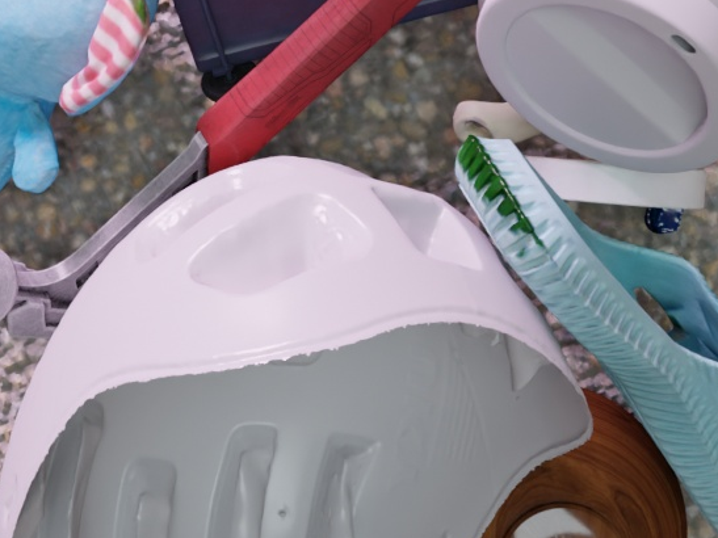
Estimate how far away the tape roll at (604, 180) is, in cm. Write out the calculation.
Edge pixels: (525, 159), (705, 176)
Actual size ≈ 8.7 cm
Apparent size = √((705 − 525)² + (176 − 159)²) = 181 px
Focal length ≈ 1200 px
Distance from the camera = focal length × actual size ÷ apparent size = 1200 × 8.7 ÷ 181 = 57.7 cm
